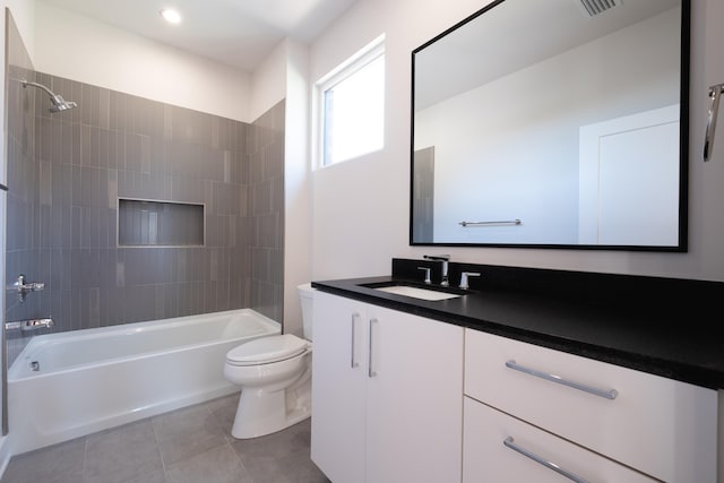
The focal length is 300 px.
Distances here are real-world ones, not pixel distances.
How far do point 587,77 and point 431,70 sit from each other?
754 millimetres

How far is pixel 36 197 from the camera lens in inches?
83.4

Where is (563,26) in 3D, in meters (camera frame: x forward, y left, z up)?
(1.15, -0.77, 0.82)

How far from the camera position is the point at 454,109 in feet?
5.07

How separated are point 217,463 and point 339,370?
0.93m

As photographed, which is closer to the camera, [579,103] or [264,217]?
[579,103]

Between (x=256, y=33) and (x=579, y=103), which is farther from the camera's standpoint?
(x=256, y=33)

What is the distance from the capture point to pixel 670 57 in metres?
0.91

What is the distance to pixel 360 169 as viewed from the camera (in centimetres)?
206

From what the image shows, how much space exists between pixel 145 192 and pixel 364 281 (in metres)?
2.20

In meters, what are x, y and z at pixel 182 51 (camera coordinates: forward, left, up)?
(2.69, 1.60, 1.69)

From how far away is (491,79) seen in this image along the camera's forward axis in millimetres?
1396

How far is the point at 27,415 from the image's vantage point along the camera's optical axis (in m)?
1.64

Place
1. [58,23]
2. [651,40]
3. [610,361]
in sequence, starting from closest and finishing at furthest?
[610,361], [651,40], [58,23]

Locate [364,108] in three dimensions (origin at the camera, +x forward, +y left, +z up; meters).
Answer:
(2.15, -0.02, 0.95)

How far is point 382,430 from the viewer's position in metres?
1.07

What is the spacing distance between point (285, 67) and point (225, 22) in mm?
506

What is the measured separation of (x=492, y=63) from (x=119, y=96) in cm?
277

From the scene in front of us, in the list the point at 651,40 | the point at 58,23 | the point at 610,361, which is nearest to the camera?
the point at 610,361

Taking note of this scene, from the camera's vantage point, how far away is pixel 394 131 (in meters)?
1.80

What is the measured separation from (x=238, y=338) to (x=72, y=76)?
2322mm

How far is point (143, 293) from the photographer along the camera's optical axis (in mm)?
2543
